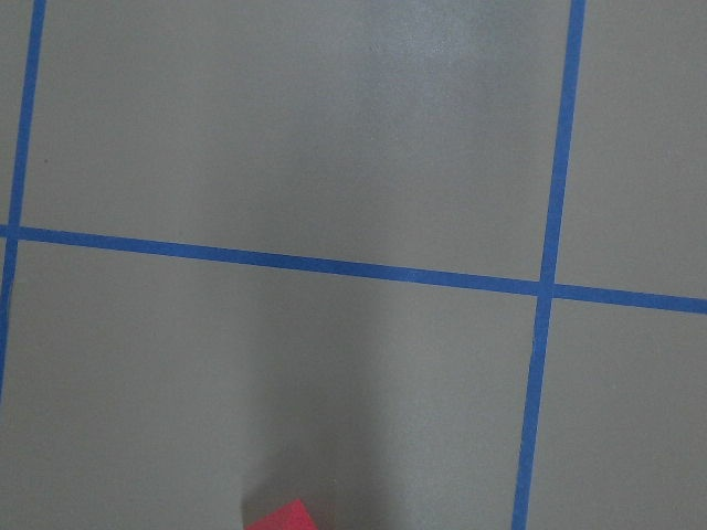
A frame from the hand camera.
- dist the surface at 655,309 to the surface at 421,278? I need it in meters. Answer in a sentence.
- Going straight from the surface at 655,309 to the surface at 421,278 covers 0.165 m.
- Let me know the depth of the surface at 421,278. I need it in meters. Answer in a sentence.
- The surface at 421,278 lies at roughly 0.372 m from the camera.
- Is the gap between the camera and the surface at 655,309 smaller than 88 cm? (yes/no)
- yes
